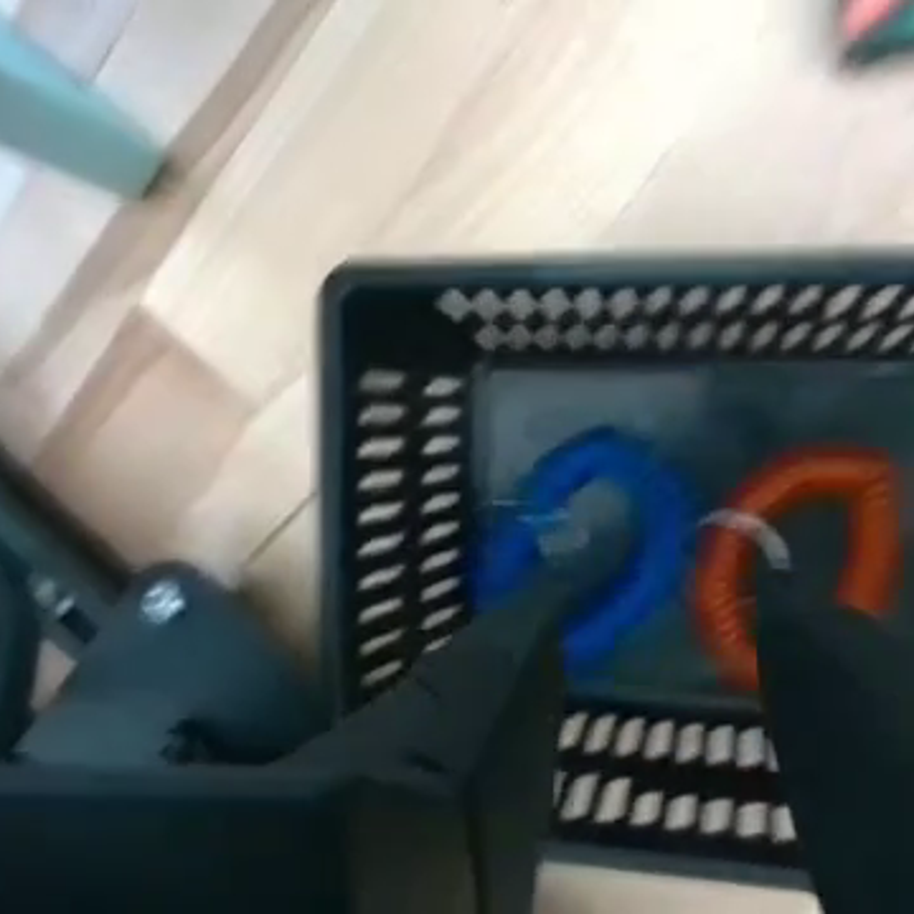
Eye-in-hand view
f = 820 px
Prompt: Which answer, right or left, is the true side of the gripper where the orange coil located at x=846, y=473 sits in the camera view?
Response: Right.

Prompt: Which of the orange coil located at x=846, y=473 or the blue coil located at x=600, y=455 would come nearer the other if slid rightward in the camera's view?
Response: The blue coil.

